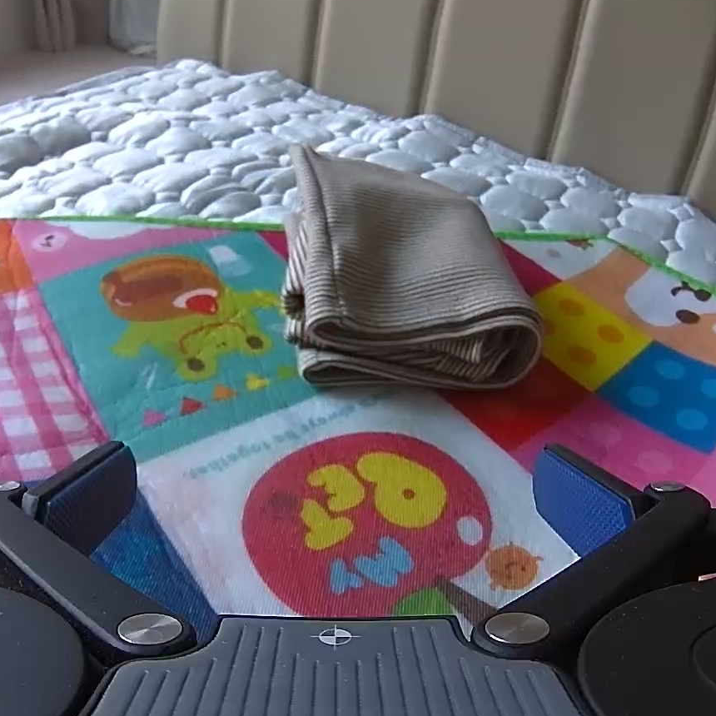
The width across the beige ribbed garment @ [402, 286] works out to 14.3cm.
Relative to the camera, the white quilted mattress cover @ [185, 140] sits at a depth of 68.1cm.
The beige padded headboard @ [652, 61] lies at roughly 63.0cm from the camera.
